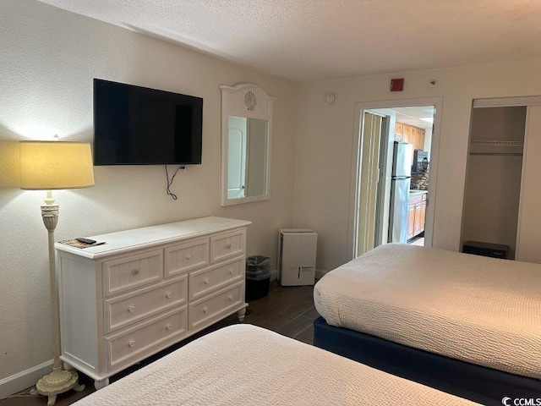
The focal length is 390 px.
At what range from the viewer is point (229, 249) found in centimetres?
318

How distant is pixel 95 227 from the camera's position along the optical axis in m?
2.68

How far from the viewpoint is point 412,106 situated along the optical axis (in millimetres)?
3990

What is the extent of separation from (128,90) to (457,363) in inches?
103

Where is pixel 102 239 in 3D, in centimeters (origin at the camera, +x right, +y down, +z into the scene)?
(-109, 24, 253)

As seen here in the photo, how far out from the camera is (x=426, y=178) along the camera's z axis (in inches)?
294

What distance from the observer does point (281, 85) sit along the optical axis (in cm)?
438

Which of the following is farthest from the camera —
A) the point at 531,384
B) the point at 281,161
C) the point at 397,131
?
the point at 397,131

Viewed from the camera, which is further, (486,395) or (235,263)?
(235,263)

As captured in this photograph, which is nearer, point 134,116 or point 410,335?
point 410,335

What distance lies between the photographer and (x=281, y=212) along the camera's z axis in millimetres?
4625

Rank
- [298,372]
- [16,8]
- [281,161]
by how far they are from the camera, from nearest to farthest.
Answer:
[298,372], [16,8], [281,161]

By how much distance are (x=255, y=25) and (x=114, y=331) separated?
217 cm

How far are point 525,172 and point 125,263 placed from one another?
338cm

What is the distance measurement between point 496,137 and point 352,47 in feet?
7.56

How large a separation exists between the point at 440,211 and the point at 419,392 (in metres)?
2.88

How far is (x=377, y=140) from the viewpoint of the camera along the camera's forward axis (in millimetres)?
4957

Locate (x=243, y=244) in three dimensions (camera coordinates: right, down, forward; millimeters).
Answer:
(-229, 360, 3354)

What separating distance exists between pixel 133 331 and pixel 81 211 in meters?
0.86

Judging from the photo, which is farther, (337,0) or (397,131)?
(397,131)

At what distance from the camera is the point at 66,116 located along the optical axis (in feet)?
8.08

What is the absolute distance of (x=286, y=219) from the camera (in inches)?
186

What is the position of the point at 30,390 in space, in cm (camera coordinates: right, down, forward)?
(-146, 114, 238)
